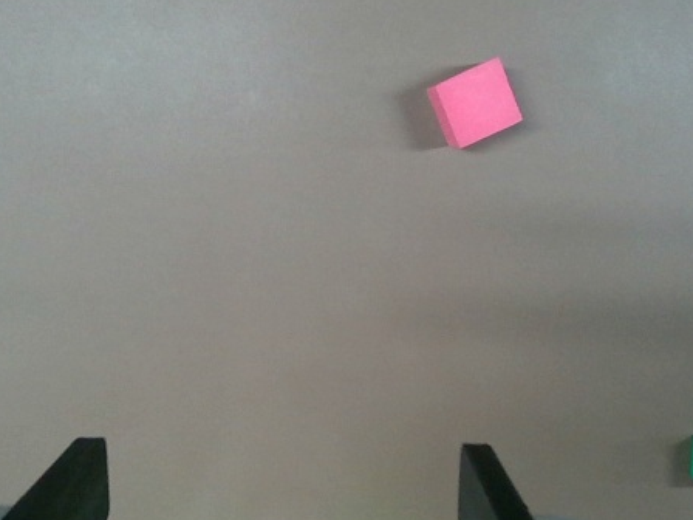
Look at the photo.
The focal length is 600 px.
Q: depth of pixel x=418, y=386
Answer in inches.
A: 25.4 in.
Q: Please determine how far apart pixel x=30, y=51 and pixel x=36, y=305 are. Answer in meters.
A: 0.262 m.
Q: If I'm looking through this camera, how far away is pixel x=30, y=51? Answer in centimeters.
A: 57.1 cm.
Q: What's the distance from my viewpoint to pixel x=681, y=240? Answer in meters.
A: 0.607 m.
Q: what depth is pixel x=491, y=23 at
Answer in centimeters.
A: 56.3 cm.
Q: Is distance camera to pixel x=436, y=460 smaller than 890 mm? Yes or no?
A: Yes.
